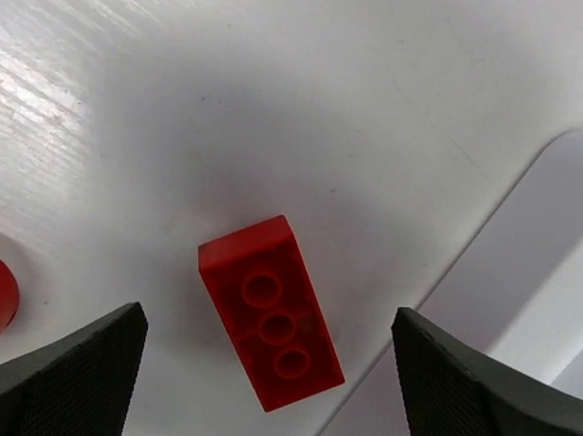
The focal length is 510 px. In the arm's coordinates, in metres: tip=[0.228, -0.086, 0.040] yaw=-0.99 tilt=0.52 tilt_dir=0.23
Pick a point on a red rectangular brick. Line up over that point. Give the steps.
Red rectangular brick: pixel (269, 310)
Where the gripper would land: (260, 295)
Offset right in the picture: about 0.003 m
Offset up in the picture: about -0.007 m
Picture right, in the arm's axes = (cos(yaw), sin(yaw)) = (cos(-0.99), sin(-0.99)) = (0.549, -0.836)
Picture up, in the arm's axes = (-sin(yaw), cos(yaw)) = (0.836, 0.549)
Move = offset right * picture right + offset up * picture up = 0.003 * (0.549, -0.836) + (-0.007) * (0.836, 0.549) = (-0.004, -0.006) m
Target = tip + move = (0.228, -0.086) + (-0.004, -0.006) = (0.224, -0.092) m
Distance to move = sqrt((-0.004)^2 + (-0.006)^2) = 0.007 m
Already lined up (within 0.02 m)? 0.007 < 0.02, so yes
